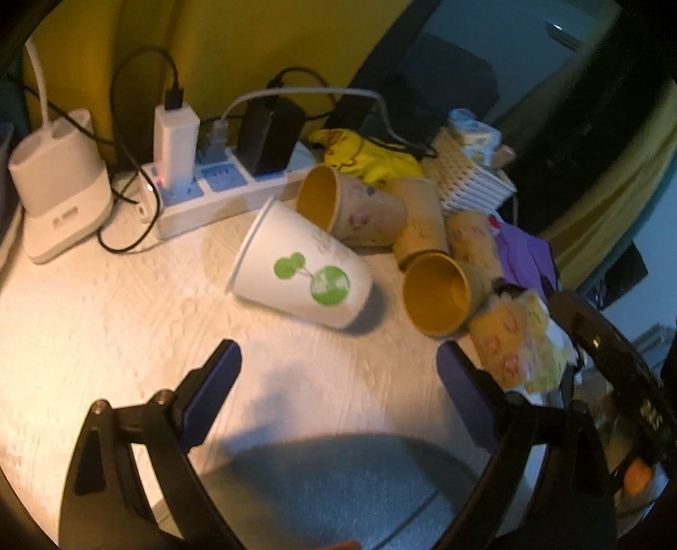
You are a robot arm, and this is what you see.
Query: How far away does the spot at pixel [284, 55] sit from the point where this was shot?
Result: 6.2 inches
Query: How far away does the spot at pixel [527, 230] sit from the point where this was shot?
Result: 31.4 inches
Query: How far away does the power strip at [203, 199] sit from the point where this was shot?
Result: 7.0 inches
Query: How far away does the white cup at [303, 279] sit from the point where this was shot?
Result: 5.8 inches
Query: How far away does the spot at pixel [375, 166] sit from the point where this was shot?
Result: 9.6 inches
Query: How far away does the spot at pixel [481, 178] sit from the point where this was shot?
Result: 10.0 inches
